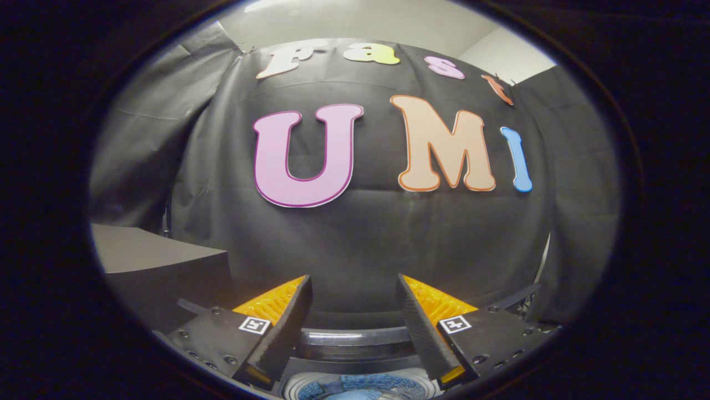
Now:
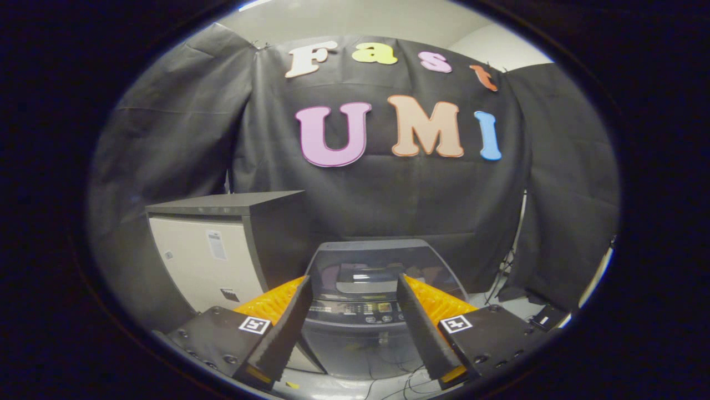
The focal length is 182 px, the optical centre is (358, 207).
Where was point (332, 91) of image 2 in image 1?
[309, 91]
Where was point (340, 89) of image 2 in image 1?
[321, 88]
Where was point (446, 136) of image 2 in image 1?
[475, 160]
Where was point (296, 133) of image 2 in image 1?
[251, 151]
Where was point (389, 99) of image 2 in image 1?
[392, 99]
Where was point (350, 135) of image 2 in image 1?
[329, 155]
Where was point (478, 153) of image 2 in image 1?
[511, 183]
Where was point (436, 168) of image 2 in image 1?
[463, 210]
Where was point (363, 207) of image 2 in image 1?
[347, 274]
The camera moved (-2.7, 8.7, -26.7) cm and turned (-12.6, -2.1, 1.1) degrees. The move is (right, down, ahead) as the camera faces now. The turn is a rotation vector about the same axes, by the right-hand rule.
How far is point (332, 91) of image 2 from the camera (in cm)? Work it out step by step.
Match in image 1: (309, 91)
Lens distortion: too large to triangulate
Depth ≈ 58.4 cm
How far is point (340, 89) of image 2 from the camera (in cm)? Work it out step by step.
Match in image 1: (321, 88)
Lens distortion: too large to triangulate
Depth ≈ 58.2 cm
